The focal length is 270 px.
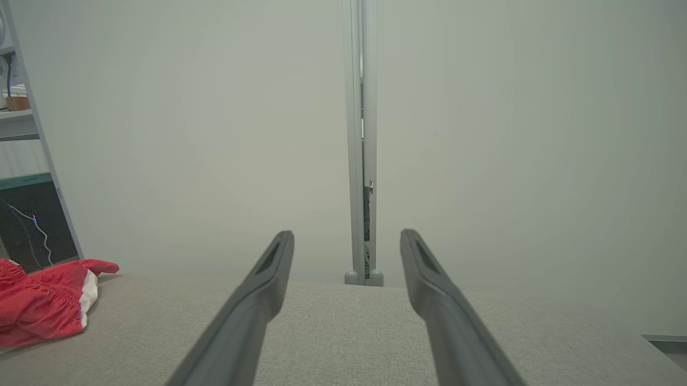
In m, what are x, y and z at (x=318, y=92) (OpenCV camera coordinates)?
(-0.062, -0.301, 0.643)

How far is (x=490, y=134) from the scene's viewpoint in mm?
614

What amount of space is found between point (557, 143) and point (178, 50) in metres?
0.953

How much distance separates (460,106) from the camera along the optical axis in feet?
2.001

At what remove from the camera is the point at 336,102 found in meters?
0.643

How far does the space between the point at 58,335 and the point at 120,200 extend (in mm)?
616

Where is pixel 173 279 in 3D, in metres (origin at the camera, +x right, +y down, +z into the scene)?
(-0.338, 0.127, 0.517)

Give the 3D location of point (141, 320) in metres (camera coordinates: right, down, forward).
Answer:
(-0.291, 0.152, 0.373)

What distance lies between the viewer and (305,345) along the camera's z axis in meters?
0.320

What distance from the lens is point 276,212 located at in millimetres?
747

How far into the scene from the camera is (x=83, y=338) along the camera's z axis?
1.106ft

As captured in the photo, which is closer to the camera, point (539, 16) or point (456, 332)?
point (456, 332)

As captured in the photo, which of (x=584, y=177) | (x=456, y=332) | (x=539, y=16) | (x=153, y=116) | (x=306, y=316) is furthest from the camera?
(x=153, y=116)

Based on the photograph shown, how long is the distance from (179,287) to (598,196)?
0.930 metres

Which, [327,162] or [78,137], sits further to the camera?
[78,137]

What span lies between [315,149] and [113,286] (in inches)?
20.23

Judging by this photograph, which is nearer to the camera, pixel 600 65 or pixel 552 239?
pixel 600 65

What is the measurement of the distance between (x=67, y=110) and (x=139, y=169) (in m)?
0.286

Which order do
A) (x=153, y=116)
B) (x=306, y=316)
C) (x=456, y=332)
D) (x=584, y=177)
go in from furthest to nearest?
(x=153, y=116) > (x=584, y=177) > (x=306, y=316) > (x=456, y=332)

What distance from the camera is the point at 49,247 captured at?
1400mm

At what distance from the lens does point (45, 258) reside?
1.392m

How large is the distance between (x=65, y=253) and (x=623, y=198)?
242.3 cm

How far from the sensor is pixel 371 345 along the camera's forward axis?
1.044 feet
